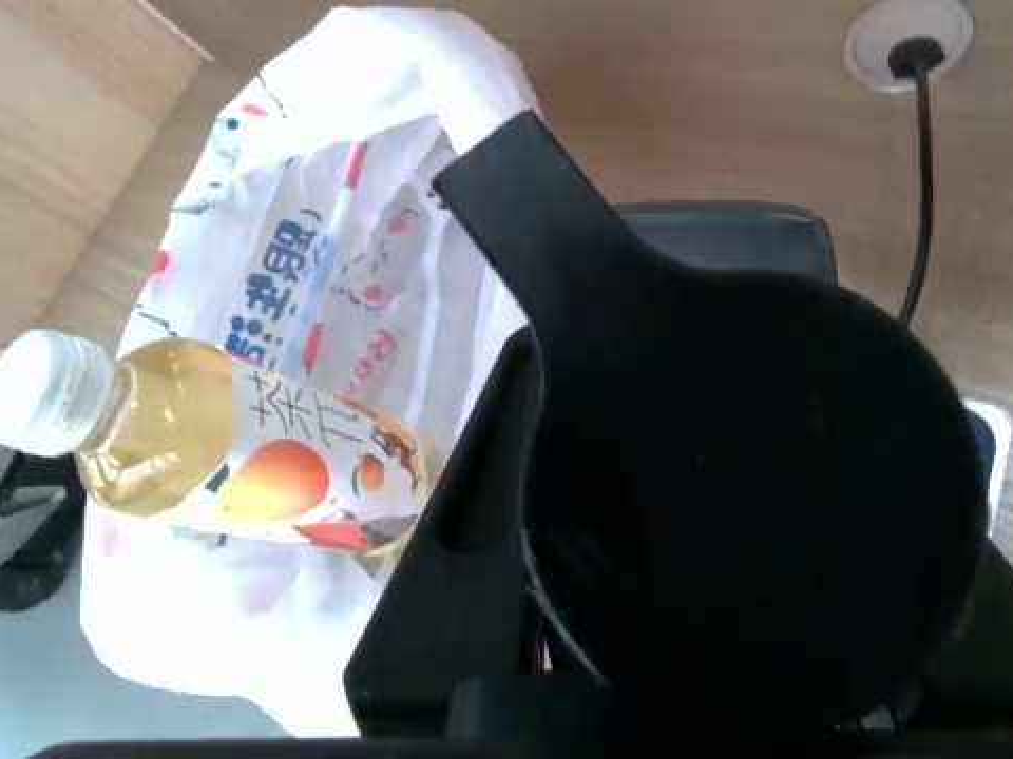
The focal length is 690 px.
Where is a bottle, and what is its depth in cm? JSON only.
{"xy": [203, 433], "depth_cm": 24.5}
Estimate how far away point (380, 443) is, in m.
0.32
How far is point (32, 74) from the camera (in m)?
0.52
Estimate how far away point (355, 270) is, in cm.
41.1
